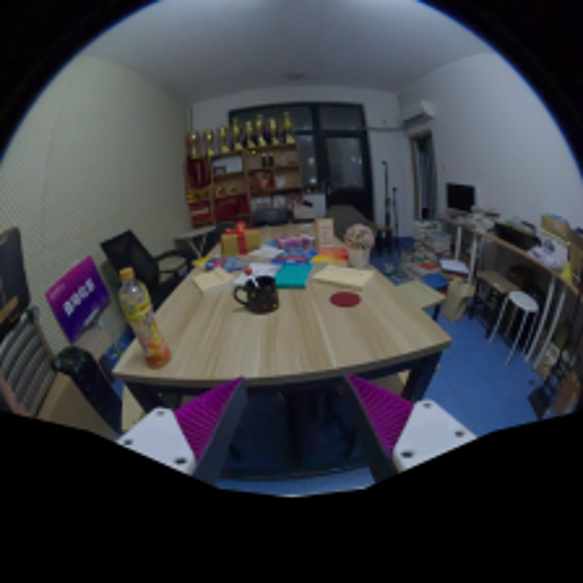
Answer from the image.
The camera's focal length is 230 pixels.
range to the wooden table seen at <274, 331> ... 55 centimeters.
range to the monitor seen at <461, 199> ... 205 centimeters.
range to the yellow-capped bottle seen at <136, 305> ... 37 centimeters.
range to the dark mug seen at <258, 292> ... 61 centimeters.
